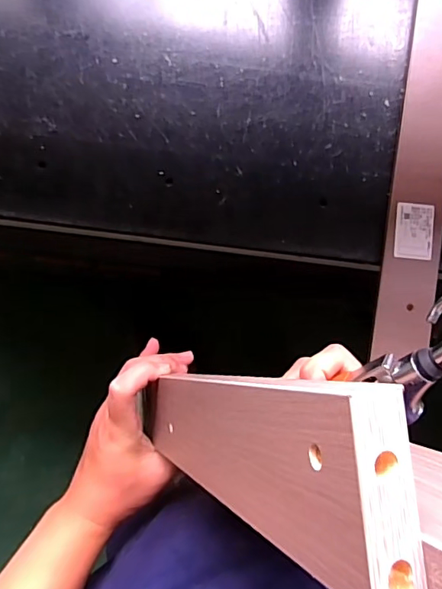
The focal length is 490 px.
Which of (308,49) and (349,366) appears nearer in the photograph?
(349,366)

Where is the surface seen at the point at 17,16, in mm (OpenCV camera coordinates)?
(-232, -327, 607)

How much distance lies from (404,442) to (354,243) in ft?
1.392

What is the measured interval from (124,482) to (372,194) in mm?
379

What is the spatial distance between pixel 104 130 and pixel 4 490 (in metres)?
1.215

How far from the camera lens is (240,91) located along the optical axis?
0.563m

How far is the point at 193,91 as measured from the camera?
570mm

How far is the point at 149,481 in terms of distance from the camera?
41.2 cm

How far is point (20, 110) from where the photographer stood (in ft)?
1.942

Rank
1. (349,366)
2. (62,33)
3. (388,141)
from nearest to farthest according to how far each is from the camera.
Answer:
(349,366) < (388,141) < (62,33)

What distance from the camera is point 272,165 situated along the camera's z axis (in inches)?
21.55

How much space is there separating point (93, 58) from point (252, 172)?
0.748 ft

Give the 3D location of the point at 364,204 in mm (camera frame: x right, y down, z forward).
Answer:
(163, -102, 533)

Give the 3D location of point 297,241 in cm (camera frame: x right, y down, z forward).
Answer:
(8.7, -6.0, 54.0)

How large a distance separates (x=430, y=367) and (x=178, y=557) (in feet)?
0.668

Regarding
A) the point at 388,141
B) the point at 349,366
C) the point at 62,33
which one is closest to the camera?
the point at 349,366

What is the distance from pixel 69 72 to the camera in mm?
590

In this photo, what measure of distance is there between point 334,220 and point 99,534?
37.1 cm

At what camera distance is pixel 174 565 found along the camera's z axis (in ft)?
1.046

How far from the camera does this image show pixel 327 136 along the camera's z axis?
0.550 meters

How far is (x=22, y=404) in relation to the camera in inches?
57.31

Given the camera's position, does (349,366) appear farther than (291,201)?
No
